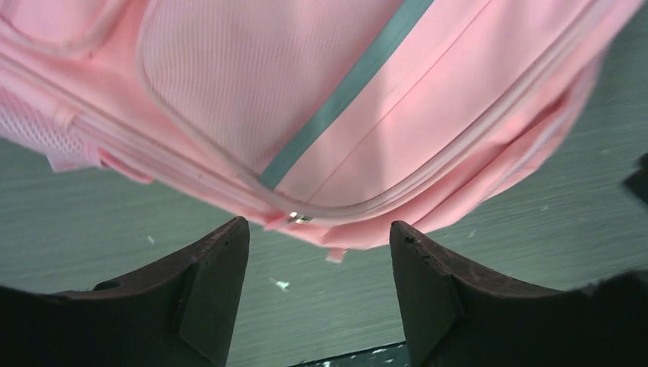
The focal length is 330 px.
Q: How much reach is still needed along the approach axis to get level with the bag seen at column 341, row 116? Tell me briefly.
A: Approx. 53 millimetres.
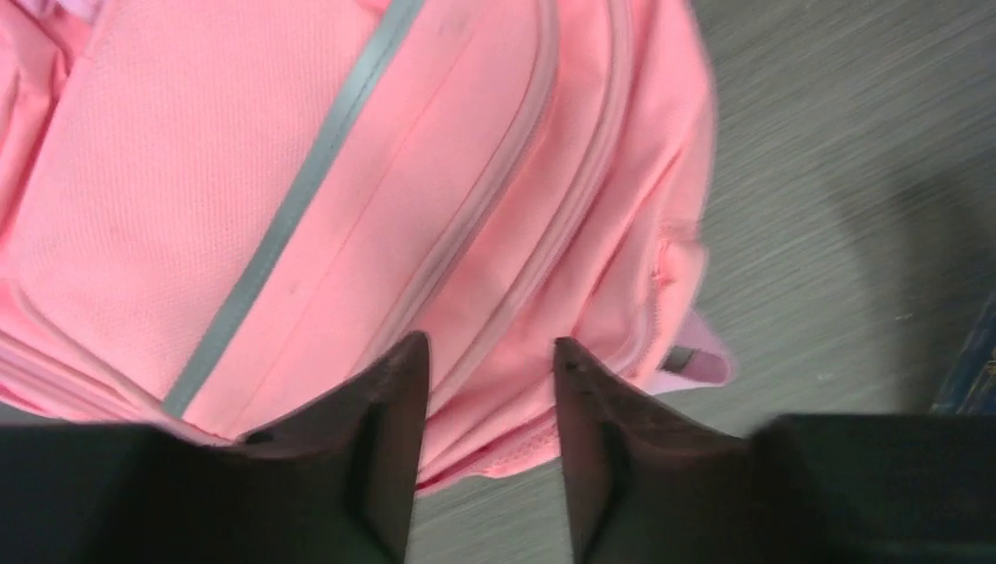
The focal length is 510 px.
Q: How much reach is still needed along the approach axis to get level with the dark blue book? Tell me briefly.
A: Approx. 27 millimetres.
